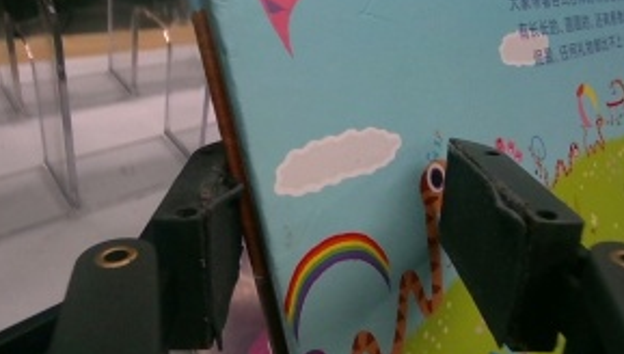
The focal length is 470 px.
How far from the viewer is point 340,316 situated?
0.317 feet

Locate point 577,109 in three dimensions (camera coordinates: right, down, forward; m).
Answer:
(0.100, -0.026, 0.177)

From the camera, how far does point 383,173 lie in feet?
0.34

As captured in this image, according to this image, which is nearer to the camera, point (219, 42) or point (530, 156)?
point (219, 42)

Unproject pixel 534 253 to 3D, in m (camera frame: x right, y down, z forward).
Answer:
(0.034, 0.012, 0.074)

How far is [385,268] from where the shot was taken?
0.10 meters

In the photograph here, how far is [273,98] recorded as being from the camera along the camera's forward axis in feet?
0.28

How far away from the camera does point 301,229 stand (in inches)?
3.56

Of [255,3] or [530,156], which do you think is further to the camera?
[530,156]

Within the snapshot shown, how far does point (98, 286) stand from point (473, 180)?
0.219 ft

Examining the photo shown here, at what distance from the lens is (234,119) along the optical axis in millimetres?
83

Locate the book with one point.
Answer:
(489, 52)

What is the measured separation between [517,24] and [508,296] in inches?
4.43

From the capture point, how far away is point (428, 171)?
0.12m

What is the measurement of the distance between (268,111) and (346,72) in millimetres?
20

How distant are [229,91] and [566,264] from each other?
0.06m

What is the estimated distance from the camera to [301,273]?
3.57 inches
